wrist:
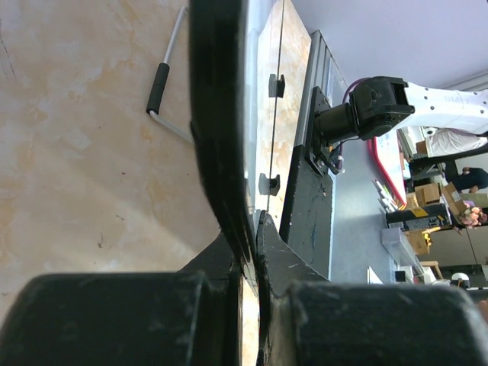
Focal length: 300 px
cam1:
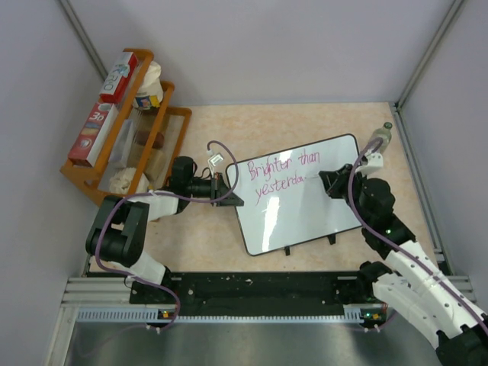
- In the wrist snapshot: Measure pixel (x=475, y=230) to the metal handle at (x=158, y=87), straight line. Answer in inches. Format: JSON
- {"estimate_in": 119.7}
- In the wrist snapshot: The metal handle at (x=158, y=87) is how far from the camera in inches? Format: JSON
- {"estimate_in": 10.0}
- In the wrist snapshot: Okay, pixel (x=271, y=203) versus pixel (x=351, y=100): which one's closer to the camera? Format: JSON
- {"estimate": "pixel (x=271, y=203)"}
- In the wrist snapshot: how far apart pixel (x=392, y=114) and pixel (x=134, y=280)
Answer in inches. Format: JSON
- {"estimate_in": 19.2}
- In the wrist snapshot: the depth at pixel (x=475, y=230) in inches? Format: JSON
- {"estimate_in": 98.0}
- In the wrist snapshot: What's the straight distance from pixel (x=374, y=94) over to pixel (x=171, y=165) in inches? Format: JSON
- {"estimate_in": 13.8}
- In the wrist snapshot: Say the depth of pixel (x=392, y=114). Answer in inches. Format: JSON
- {"estimate_in": 17.6}
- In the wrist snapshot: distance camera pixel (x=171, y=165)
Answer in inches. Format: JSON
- {"estimate_in": 10.1}
